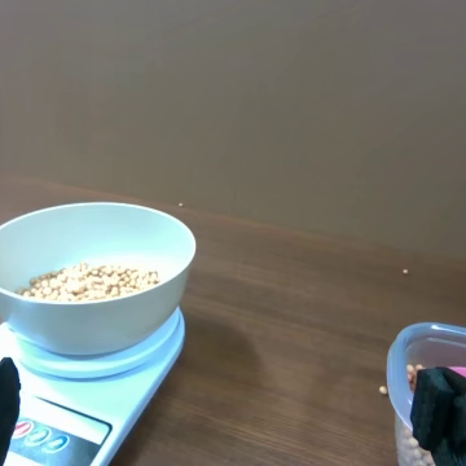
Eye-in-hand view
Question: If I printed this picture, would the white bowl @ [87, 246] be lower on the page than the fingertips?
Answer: No.

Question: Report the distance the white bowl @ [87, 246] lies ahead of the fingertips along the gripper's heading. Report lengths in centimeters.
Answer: Approximately 29.3 centimeters.

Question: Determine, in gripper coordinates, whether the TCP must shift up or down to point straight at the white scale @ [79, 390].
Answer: Down.

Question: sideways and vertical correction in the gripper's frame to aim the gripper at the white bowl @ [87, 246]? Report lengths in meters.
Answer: Left by 0.135 meters / down by 0.112 meters.

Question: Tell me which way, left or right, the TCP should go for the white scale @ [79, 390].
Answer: Left.

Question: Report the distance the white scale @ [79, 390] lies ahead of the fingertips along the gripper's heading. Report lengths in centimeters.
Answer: Approximately 15.4 centimeters.

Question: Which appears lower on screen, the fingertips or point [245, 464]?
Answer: Point [245, 464].

